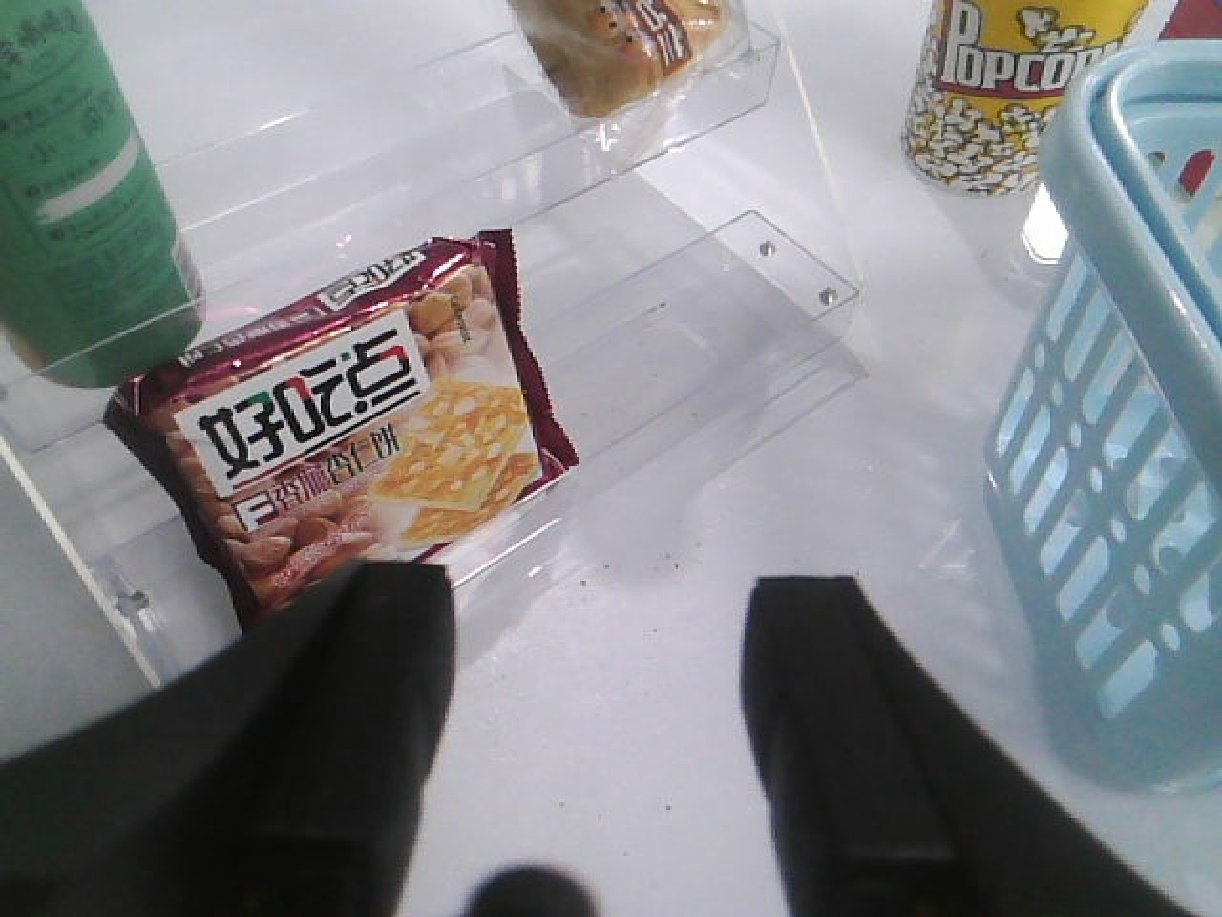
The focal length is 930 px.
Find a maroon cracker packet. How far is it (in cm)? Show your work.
Position in the image: (367, 421)
Opposite edges: (182, 510), (528, 350)
Span in the image = sqrt((528 - 182)^2 + (510 - 350)^2) = 381 px
True span ≈ 13.5 cm
Depth = focal length * true span / span in the image = 930 * 13.5 / 381 = 33.0 cm
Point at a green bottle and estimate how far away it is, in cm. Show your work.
Position in the image: (100, 285)
Opposite edges: (101, 46), (101, 386)
Span in the image = 386 - 46 = 340 px
True span ≈ 10.5 cm
Depth = focal length * true span / span in the image = 930 * 10.5 / 340 = 28.7 cm
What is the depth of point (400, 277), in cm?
32.5
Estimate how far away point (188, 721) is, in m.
0.080
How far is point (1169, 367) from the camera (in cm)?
24.5
